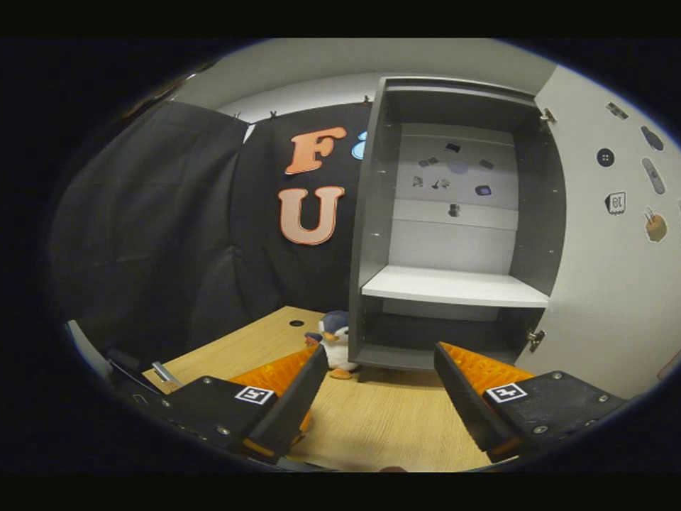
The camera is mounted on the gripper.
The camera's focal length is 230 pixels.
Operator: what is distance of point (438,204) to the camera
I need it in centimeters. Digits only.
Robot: 60.7
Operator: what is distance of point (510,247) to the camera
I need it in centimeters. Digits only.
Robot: 53.3
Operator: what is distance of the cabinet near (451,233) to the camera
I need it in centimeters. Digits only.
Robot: 60.1
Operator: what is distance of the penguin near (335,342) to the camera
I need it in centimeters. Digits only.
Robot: 49.3
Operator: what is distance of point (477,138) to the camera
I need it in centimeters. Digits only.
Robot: 53.9
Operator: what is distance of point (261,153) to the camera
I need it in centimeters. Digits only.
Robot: 96.0
